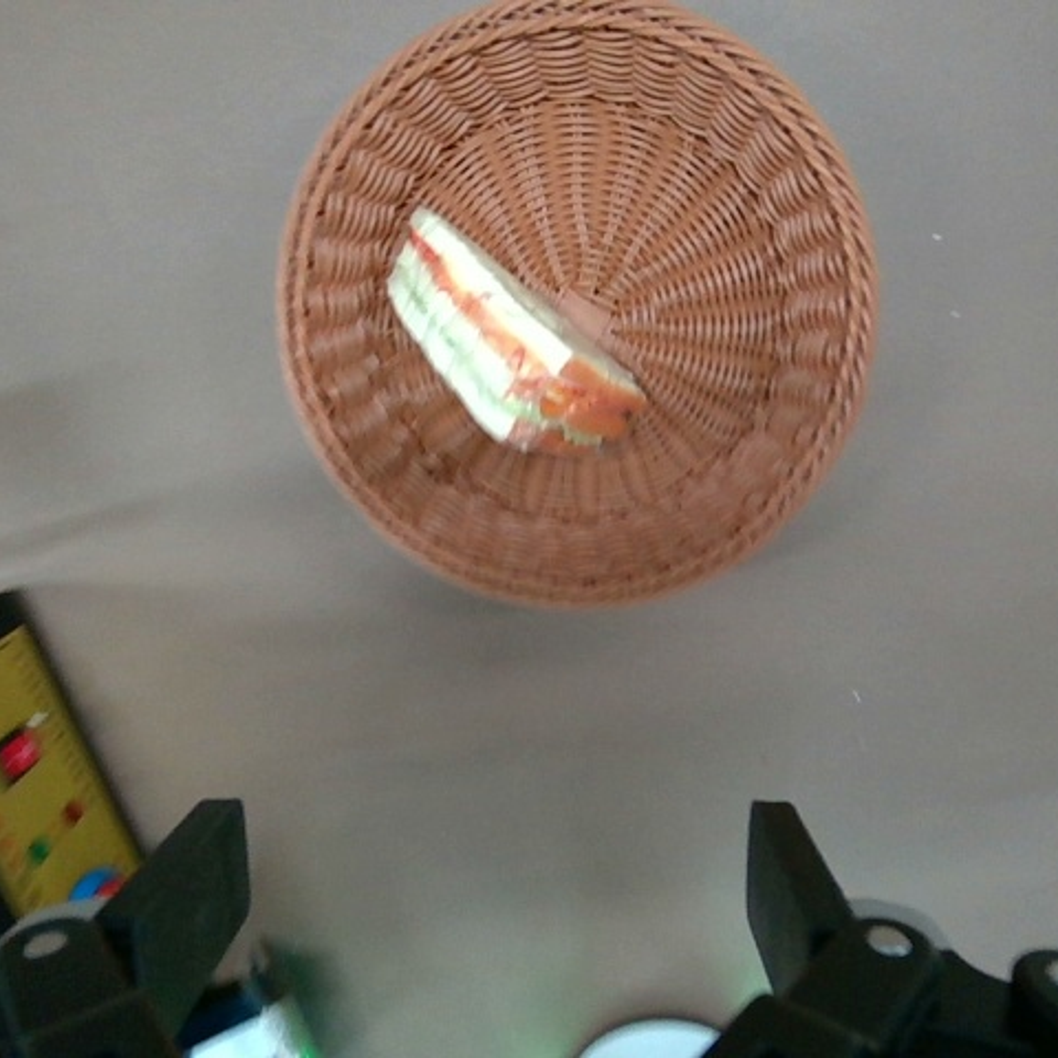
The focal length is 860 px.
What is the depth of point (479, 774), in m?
0.564
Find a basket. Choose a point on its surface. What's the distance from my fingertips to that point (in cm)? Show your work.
Where the fingertips would meet: at (504, 814), depth ≈ 16.3 cm
Basket: at (739, 179), depth ≈ 43.3 cm
Ahead = object depth − fingertip depth = 43.3 − 16.3 = 27.0 cm
Right of the fingertips ≈ 9.9 cm
Down from the fingertips ≈ -23.6 cm
Straight-line distance = √(ahead² + right² + down²) = √(27.0² + 9.9² + (-23.6)²) = 37.2 cm
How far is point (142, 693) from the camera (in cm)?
55.0
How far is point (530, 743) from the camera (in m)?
0.555
